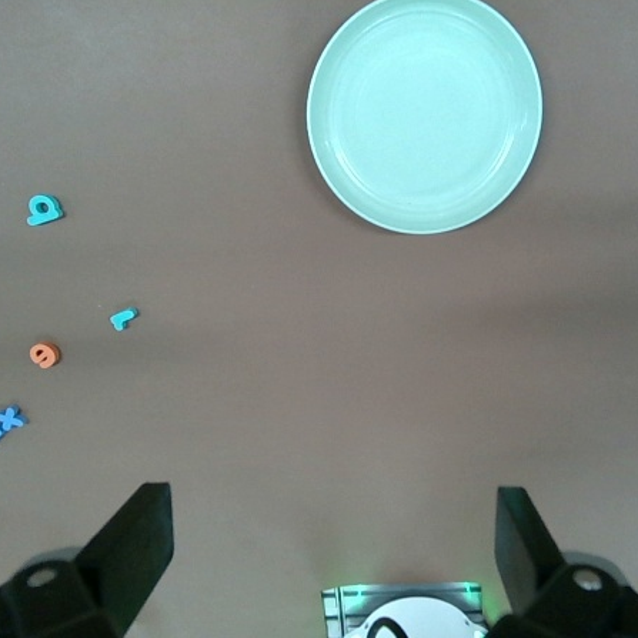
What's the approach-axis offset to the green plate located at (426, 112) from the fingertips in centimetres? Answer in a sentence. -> That'd be 34 centimeters.
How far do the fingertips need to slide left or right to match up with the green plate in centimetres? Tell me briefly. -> Close to 6 centimeters right.
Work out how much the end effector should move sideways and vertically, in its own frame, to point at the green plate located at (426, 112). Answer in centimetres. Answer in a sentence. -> It's 6 centimeters right and 18 centimeters up in the gripper's frame.
